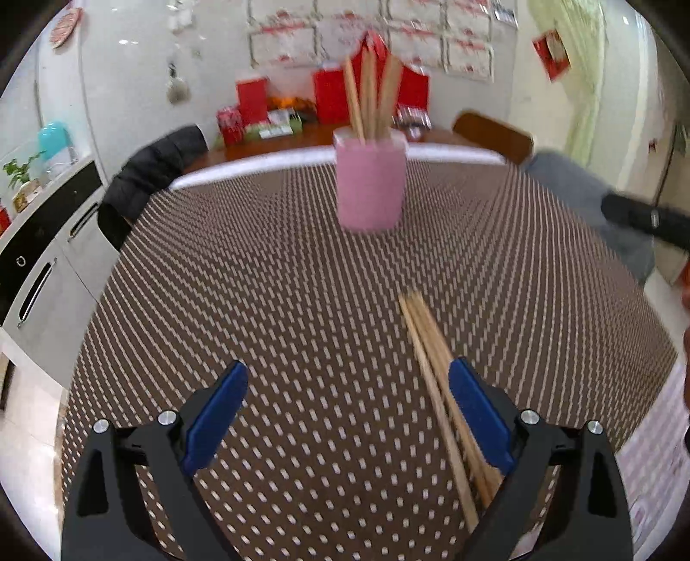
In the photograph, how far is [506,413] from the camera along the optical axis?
2.78 inches

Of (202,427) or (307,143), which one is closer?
(202,427)

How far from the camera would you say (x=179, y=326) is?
0.716ft

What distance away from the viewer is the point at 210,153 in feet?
2.048

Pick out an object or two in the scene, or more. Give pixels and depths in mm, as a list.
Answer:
- pink cup (371, 184): 268 mm

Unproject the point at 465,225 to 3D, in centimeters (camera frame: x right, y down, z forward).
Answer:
(16.1, -8.4, 32.6)

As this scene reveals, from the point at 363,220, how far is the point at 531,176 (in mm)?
605

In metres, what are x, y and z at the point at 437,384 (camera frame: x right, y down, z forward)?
(0.068, 0.072, 0.182)

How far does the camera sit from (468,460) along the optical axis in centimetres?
13.8

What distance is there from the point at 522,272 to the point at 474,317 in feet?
0.358

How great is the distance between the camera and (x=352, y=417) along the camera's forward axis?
168 mm

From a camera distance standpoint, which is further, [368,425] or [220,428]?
[368,425]

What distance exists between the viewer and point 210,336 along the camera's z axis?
0.213 m

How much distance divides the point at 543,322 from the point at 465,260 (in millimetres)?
112

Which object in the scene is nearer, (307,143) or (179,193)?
(179,193)

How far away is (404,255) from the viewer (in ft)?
0.930

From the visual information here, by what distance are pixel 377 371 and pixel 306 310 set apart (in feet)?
0.275

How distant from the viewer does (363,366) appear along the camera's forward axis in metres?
0.196
